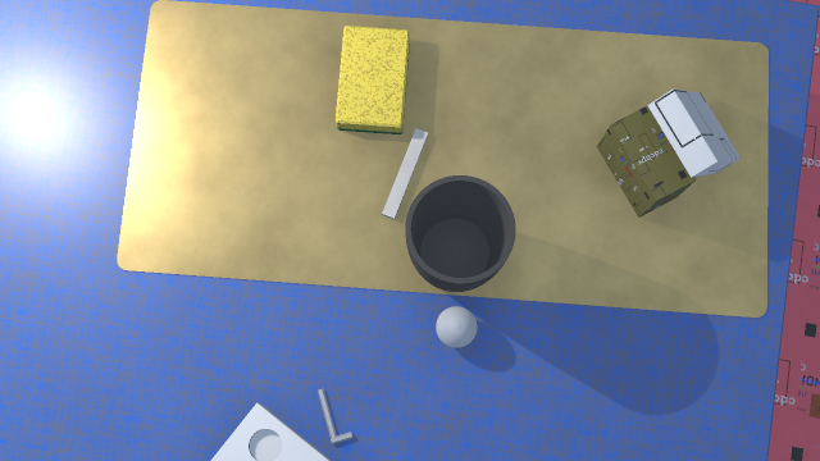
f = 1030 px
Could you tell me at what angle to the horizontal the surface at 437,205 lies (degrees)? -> 85°
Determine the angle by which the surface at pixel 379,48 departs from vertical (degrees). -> 90°
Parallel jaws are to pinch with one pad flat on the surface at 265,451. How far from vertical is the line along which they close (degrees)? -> 0°
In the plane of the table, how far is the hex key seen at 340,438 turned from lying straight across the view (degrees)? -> 73°
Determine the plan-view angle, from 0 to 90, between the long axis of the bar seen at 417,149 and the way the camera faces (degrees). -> 21°
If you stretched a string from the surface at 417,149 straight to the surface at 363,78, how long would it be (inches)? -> 3.2 inches
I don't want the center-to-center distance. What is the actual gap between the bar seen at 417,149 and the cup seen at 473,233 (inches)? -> 1.1 inches
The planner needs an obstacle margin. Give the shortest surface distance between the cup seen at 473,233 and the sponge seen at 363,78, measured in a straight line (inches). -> 3.3 inches
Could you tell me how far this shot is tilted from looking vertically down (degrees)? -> 11°
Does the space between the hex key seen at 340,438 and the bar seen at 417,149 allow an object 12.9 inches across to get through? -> No
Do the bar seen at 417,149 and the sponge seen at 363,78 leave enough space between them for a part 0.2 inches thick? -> Yes
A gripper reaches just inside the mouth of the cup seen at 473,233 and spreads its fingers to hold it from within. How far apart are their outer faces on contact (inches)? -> 3.2 inches
